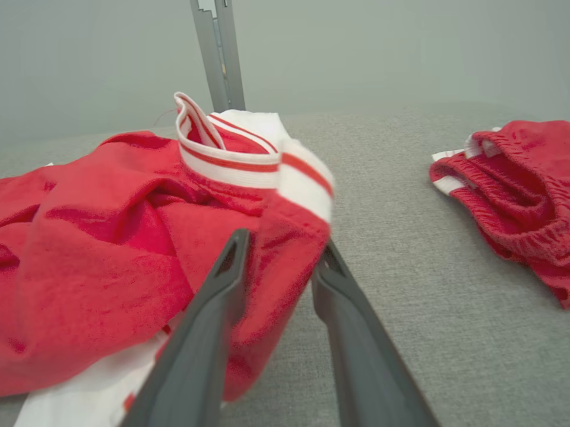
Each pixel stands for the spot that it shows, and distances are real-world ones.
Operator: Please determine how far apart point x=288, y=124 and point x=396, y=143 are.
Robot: The 3D distance between point x=288, y=124 and point x=396, y=143 comes to 130 mm.
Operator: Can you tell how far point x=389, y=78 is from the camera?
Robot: Point x=389, y=78 appears at a camera distance of 673 mm.
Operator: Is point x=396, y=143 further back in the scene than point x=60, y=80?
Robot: No
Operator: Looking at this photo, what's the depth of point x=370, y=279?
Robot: The estimated depth of point x=370, y=279 from the camera is 188 mm.
